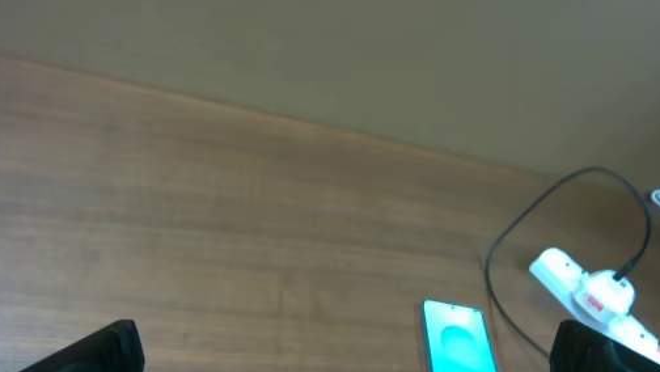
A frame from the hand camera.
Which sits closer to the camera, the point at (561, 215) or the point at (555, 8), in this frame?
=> the point at (555, 8)
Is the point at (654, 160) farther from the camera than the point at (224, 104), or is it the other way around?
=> the point at (654, 160)
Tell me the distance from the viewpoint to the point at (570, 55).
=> 23.7 in
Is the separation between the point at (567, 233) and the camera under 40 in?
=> yes
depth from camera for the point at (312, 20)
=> 21.6 in
